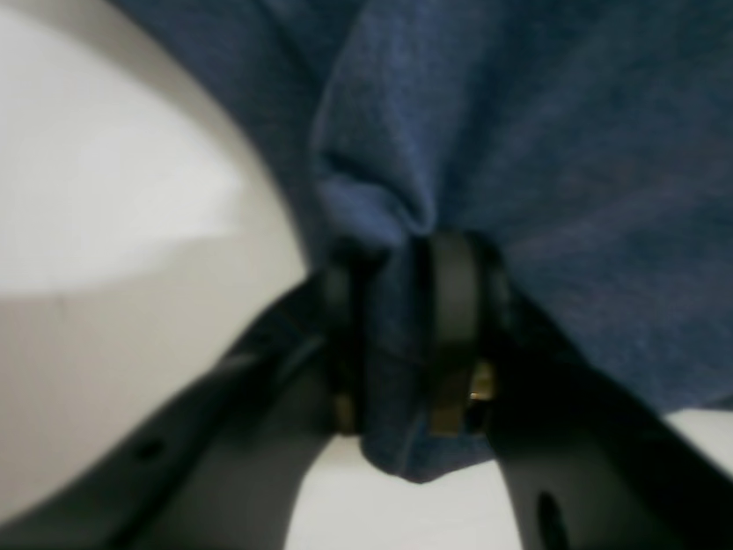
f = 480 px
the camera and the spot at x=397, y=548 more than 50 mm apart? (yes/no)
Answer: yes
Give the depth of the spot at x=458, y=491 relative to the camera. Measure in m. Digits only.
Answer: 0.121
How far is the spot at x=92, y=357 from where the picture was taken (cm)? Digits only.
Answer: 14.6
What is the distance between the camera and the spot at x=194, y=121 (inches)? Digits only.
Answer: 4.8
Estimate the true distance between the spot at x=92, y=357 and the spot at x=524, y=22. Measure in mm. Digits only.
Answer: 143
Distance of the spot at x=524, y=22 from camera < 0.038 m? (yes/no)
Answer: no
